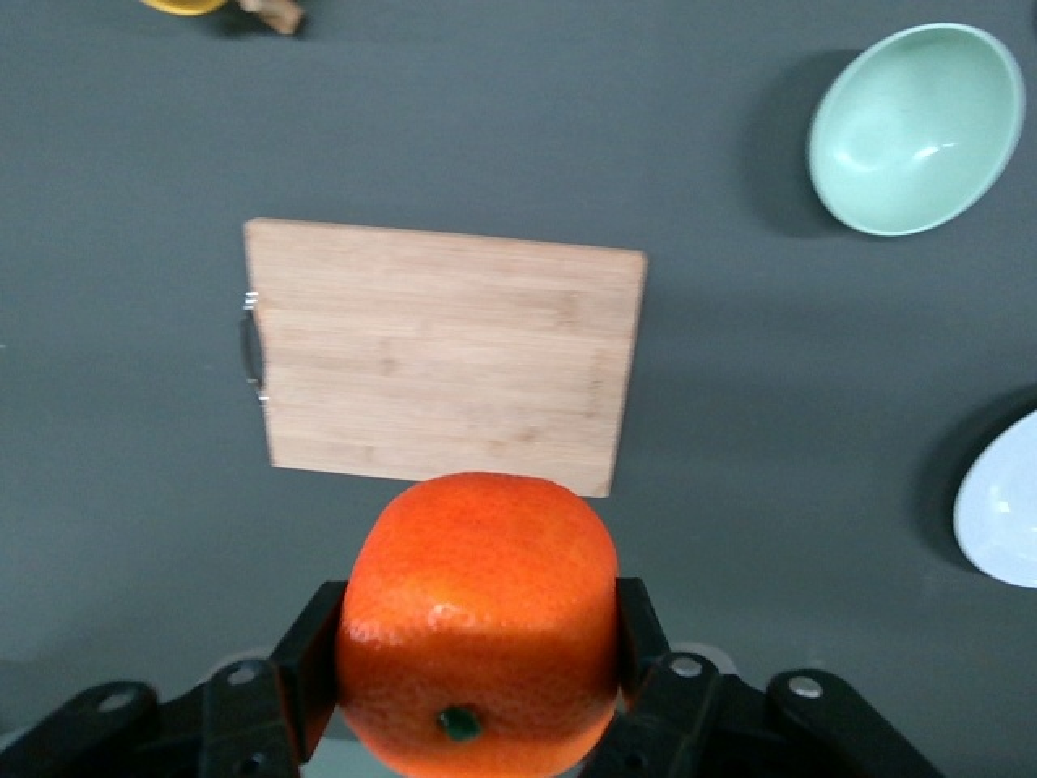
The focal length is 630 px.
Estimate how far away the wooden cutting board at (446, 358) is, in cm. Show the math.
True size ≈ 32.9 cm
Edge pixels: (261, 342), (627, 374)
Size in the image = sqrt((627 - 261)^2 + (374 - 342)^2) = 367 px
Distance = focal length * true size / size in the image = 630 * 32.9 / 367 = 56.5 cm
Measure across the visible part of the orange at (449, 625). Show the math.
True size ≈ 6.0 cm
Edge pixels: (339, 625), (616, 625)
Size in the image = 616 - 339 = 277 px
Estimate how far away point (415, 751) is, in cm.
12.7
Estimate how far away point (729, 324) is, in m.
0.55
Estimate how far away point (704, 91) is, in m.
0.47
